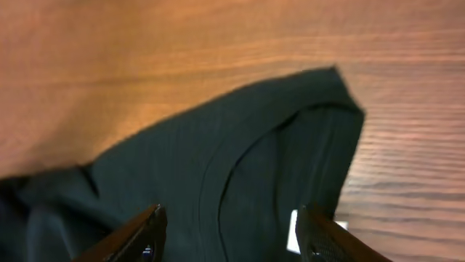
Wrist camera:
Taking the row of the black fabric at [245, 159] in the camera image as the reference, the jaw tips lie below it.
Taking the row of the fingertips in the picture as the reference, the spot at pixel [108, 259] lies below it.
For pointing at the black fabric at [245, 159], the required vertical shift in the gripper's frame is down.
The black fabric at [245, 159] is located 0.090 m from the end effector's fingertips.
